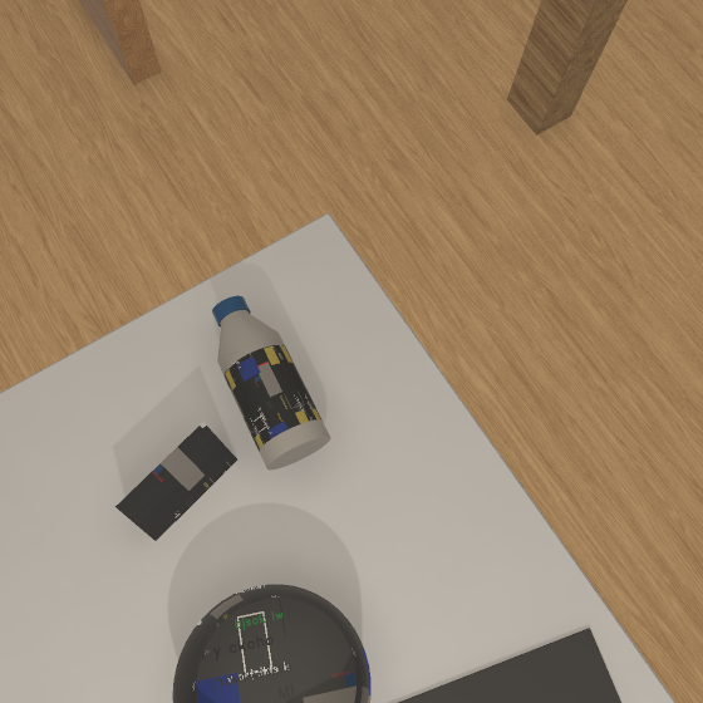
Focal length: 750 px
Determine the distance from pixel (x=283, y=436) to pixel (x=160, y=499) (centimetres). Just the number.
11
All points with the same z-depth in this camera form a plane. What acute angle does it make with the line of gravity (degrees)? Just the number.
71
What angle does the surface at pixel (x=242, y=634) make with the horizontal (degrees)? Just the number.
0
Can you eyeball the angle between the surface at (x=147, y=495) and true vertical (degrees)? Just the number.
37
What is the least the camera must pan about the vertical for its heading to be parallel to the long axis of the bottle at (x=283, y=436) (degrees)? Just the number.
31
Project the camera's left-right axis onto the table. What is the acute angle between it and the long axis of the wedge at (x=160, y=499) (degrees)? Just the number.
47
